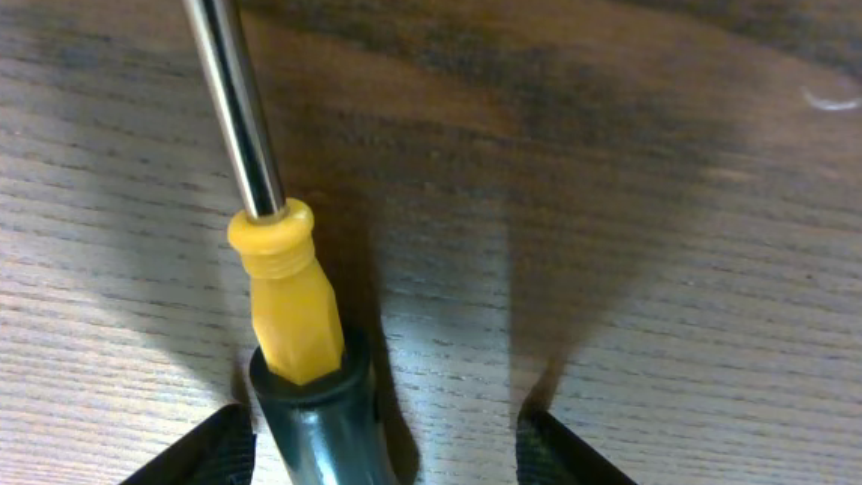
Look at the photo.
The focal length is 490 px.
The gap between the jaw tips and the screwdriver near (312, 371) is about 1.4 inches.
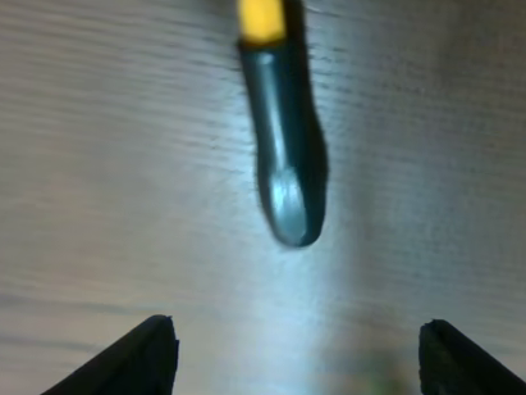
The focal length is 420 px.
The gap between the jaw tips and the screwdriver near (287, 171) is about 2.1 inches.
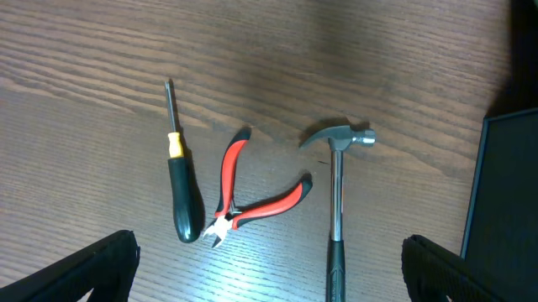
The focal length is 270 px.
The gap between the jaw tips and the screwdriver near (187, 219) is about 6.3 inches.
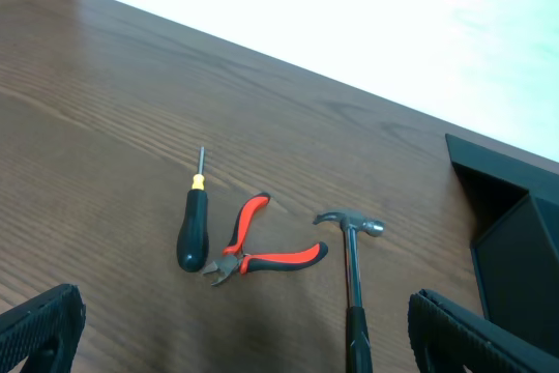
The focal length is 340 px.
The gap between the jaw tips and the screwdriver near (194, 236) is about 6.6 inches.
